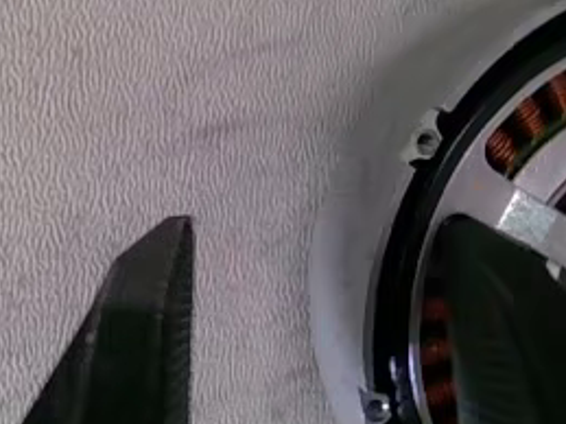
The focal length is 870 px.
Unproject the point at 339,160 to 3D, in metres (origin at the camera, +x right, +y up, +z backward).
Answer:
(0.009, 0.009, -0.143)

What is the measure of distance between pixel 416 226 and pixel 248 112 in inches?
1.46

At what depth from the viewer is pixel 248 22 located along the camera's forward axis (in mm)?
133

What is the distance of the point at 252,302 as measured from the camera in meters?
0.142

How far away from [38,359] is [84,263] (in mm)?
16

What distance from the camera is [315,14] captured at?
136 millimetres

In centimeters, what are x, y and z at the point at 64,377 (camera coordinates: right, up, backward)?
(-1.8, -1.4, -7.4)

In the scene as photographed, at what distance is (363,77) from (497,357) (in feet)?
0.227

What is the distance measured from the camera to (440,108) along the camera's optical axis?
0.115 meters

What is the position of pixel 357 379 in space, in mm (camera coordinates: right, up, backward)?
(12, -27, -145)

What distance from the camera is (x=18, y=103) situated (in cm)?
12.3

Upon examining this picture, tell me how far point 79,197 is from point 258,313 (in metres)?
0.035

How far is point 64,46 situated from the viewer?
0.405ft

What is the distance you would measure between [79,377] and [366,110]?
3.24 inches

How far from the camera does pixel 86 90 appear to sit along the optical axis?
126 millimetres

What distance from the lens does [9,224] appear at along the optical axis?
12.6cm

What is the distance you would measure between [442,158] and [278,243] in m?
0.037

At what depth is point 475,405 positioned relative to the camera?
0.088 m
